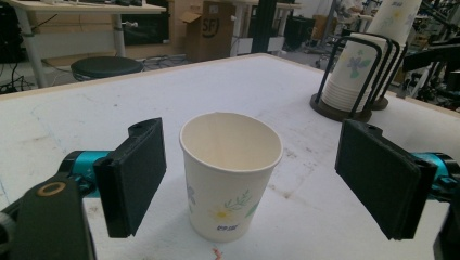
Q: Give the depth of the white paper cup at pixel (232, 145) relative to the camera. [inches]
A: about 7.8 inches
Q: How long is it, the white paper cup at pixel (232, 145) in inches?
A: about 3.8 inches
